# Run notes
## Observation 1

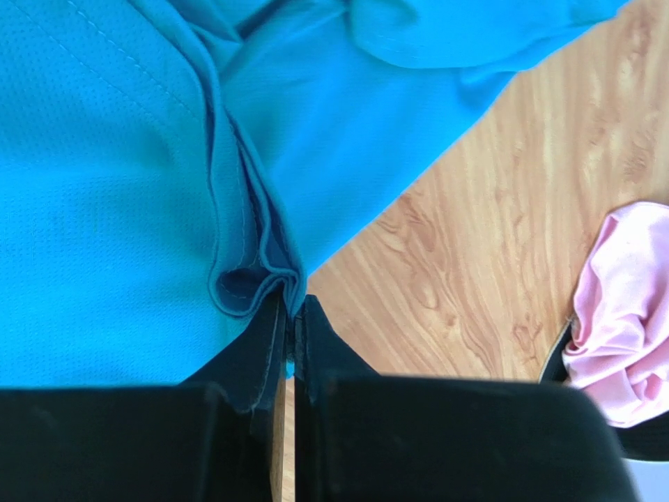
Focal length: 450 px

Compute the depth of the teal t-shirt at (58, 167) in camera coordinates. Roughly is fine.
The depth is 13cm.

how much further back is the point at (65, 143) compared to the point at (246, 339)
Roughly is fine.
Roughly 3cm.

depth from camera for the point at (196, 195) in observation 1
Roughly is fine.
It's roughly 16cm from the lens.

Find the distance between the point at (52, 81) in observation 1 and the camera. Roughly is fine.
I'd say 12cm.

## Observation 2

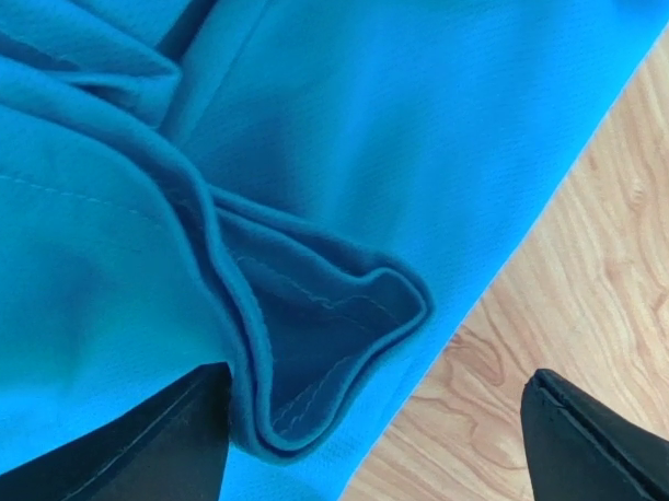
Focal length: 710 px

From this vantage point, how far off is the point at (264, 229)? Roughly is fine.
It's roughly 15cm from the lens.

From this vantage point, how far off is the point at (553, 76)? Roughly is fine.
Roughly 18cm from the viewpoint.

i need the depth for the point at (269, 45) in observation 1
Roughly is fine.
It's 15cm away.

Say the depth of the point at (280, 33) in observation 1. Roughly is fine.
15cm or so.

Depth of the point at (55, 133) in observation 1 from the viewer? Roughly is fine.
Close to 13cm.

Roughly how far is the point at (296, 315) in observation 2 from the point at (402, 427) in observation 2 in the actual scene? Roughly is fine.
roughly 8cm

